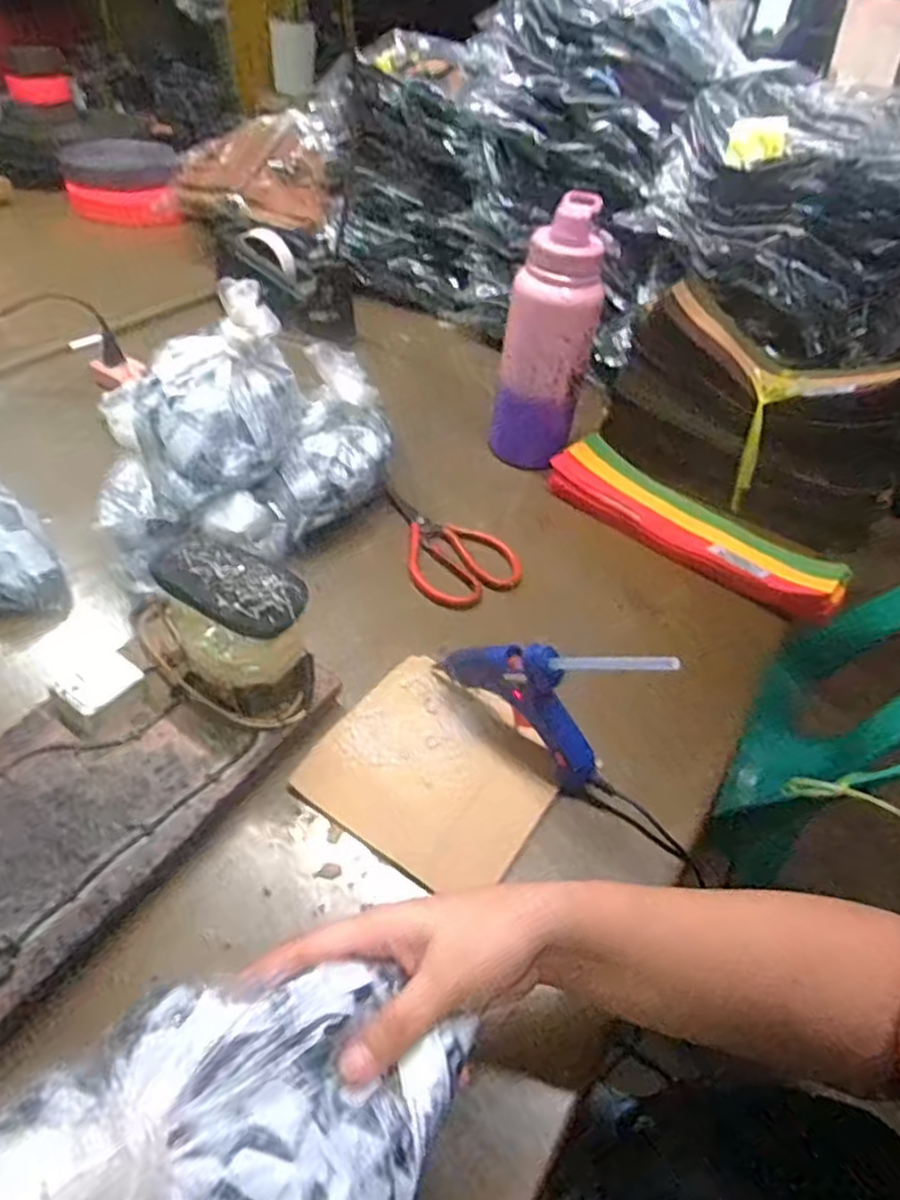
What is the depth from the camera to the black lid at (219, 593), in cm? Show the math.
Opposite edges: (156, 553), (300, 618)
Physical size parallel to the image plane ≈ 10.1 cm
Size in pixels = √((300 − 156)² + (618 − 553)²) = 158 px
Focal length ≈ 710 px
Distance = focal length × physical size ÷ size in pixels = 710 × 10.1 ÷ 158 = 45.4 cm
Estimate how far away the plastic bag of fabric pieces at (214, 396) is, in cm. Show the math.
Opposite edges: (142, 465), (281, 325)
Physical size parallel to the image plane ≈ 17.1 cm
Size in pixels = √((281 − 142)² + (465 − 325)²) = 197 px
Distance = focal length × physical size ÷ size in pixels = 710 × 17.1 ÷ 197 = 61.6 cm
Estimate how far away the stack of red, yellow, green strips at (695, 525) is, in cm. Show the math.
Opposite edges: (555, 456), (840, 606)
Physical size parallel to the image plane ≈ 32.7 cm
Size in pixels = √((840 − 555)² + (606 − 456)²) = 322 px
Distance = focal length × physical size ÷ size in pixels = 710 × 32.7 ÷ 322 = 72.1 cm
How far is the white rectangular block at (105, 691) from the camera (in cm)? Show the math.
Opposite edges: (49, 693), (147, 693)
Physical size parallel to the image plane ≈ 6.7 cm
Size in pixels = 147 − 49 = 98 px
Distance = focal length × physical size ÷ size in pixels = 710 × 6.7 ÷ 98 = 48.5 cm
